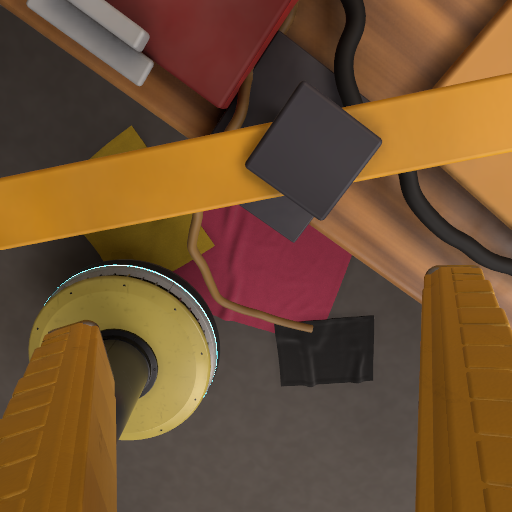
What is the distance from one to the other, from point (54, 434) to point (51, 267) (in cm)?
129.4

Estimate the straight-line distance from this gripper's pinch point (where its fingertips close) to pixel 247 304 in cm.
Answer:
111.8

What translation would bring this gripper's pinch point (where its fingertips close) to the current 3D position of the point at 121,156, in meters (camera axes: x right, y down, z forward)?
(-0.057, -0.068, 0.010)

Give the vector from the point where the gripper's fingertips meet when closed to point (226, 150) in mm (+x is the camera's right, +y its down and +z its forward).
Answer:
(-14, -70, 8)

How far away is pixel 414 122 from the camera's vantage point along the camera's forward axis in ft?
0.557

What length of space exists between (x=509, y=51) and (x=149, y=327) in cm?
87.1

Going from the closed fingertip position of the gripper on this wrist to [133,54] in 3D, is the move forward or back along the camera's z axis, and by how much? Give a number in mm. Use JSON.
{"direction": "forward", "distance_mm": 159}

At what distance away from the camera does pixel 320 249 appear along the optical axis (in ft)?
4.026

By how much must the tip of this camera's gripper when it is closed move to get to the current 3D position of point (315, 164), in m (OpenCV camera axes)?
(0.021, -0.063, 0.004)

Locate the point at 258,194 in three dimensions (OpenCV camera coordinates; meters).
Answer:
(0.001, -0.026, 0.179)

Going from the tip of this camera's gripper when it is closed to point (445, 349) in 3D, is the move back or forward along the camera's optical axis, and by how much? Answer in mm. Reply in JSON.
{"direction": "back", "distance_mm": 65}

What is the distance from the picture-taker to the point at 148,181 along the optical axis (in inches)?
7.01

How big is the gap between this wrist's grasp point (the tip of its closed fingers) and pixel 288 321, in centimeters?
38.6

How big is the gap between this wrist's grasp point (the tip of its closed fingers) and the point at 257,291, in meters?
1.102

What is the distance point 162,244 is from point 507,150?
1117mm

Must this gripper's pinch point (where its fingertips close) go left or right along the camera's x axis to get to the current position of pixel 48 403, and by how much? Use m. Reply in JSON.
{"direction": "left", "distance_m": 0.055}

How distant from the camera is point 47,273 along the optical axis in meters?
1.269

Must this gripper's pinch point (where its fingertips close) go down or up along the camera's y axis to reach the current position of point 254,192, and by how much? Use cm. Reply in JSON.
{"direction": "up", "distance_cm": 5.4}

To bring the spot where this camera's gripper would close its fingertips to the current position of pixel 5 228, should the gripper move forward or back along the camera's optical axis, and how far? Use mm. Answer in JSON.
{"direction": "forward", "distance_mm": 19}

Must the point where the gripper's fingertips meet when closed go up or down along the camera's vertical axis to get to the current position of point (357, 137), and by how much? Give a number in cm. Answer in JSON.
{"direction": "up", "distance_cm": 7.3}
